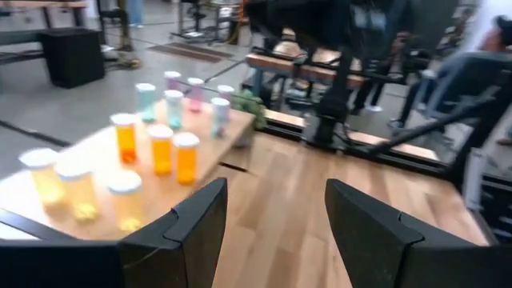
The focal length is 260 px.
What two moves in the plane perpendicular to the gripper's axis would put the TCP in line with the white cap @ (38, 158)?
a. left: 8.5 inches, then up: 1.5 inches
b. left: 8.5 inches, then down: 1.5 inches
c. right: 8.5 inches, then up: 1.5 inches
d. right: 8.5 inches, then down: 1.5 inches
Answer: b
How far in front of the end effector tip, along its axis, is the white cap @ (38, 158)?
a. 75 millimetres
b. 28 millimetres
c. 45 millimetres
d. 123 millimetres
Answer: d
